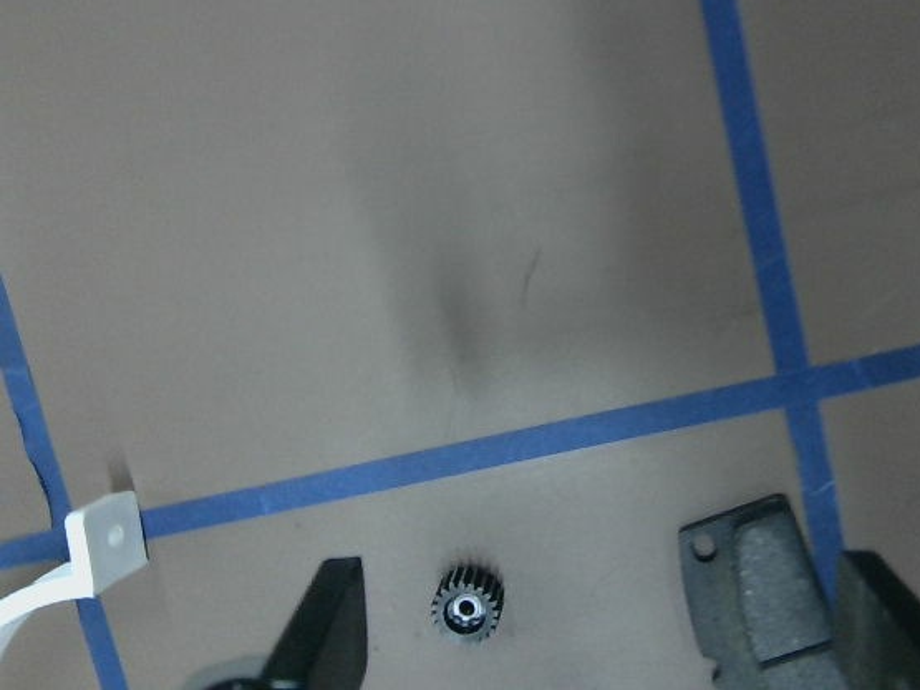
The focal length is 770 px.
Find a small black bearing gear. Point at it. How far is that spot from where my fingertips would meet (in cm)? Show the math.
Where the fingertips would meet: pixel (594, 570), depth ≈ 16.0 cm
Small black bearing gear: pixel (469, 597), depth ≈ 24.0 cm
Ahead = object depth - fingertip depth = 24.0 - 16.0 = 8.0 cm
Right of the fingertips ≈ -3.3 cm
Down from the fingertips ≈ 3.7 cm
Total distance = √(ahead² + right² + down²) = √(8.0² + (-3.3)² + 3.7²) = 9.4 cm
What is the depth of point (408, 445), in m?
0.242
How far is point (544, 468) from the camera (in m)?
0.239
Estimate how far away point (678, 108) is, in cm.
22.2
